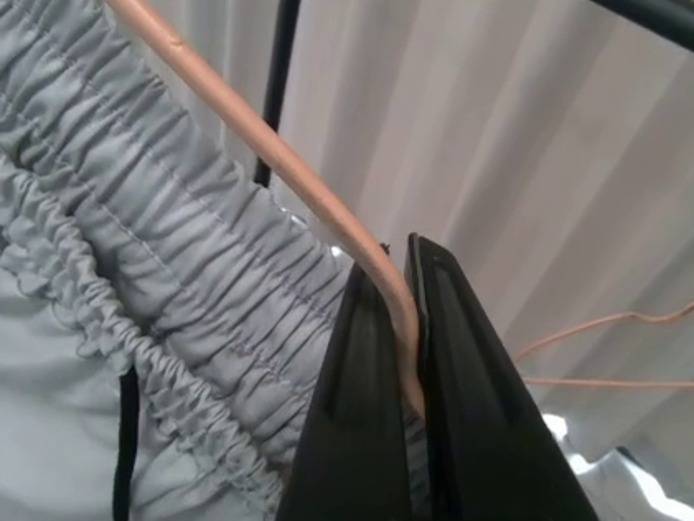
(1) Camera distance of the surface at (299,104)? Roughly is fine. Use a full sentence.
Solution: The surface at (299,104) appears at a camera distance of 137 cm.
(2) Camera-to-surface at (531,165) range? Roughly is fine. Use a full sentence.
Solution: The scene depth at the surface at (531,165) is 109 cm.
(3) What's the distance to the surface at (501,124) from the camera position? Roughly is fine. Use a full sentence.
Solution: Seen from the camera, the surface at (501,124) lies at a depth of 108 cm.
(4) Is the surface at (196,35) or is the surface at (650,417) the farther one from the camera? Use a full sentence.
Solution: Comparing how far the surface at (196,35) and the surface at (650,417) are from the camera, the farther is the surface at (196,35).
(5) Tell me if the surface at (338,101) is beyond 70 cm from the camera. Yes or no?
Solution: yes
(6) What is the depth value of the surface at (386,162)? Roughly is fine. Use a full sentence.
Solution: The surface at (386,162) sits 133 cm from the camera.
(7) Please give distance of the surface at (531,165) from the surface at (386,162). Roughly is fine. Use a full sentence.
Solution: As the crow flies, the surface at (531,165) to the surface at (386,162) is 37 cm.
